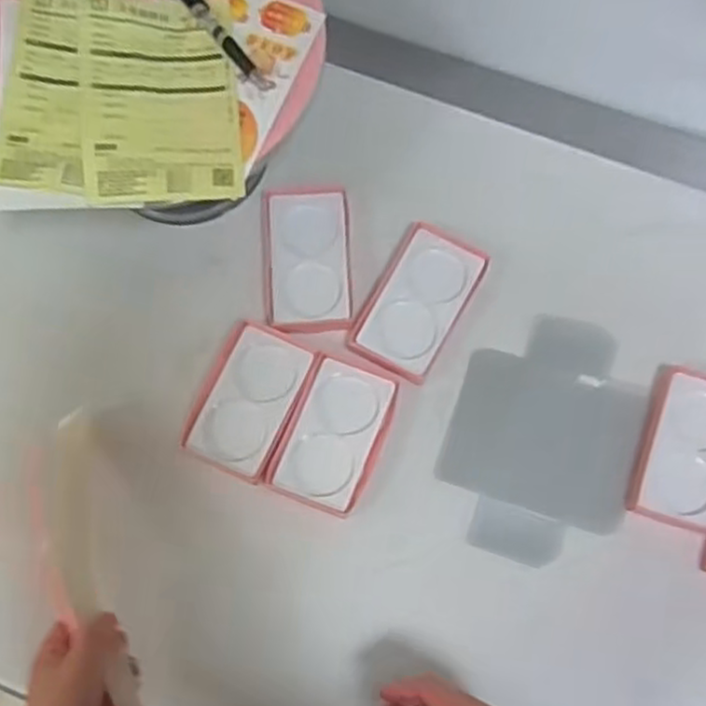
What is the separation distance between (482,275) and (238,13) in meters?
0.310

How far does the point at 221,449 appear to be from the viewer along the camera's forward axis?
26.20 inches

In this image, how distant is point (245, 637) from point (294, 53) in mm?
519

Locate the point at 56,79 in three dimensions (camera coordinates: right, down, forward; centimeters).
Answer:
(-25.0, -21.6, 64.6)

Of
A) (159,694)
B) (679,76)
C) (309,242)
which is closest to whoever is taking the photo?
(159,694)

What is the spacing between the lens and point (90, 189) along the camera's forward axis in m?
0.604

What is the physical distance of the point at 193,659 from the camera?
627 millimetres

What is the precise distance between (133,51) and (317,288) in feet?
0.803

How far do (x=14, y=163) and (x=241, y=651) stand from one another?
47.0cm

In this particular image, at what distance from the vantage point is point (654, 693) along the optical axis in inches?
23.16

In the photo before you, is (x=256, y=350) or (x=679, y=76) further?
(x=679, y=76)

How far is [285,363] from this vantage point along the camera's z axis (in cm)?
69.3

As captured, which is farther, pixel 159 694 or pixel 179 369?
pixel 179 369

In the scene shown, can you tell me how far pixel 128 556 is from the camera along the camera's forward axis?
2.112 ft

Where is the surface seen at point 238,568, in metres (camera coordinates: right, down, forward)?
(-0.115, 0.216, 0.667)

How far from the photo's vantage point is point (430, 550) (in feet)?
2.151

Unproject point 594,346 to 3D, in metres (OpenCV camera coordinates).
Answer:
(0.229, 0.003, 0.704)

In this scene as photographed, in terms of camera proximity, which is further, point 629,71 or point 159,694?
point 629,71

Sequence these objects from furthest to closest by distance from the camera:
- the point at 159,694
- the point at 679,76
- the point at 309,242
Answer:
the point at 679,76, the point at 309,242, the point at 159,694

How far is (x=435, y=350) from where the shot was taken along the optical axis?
707mm

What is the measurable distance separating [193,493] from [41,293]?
0.250 metres

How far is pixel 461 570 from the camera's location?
646mm

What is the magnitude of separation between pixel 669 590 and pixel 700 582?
32 millimetres
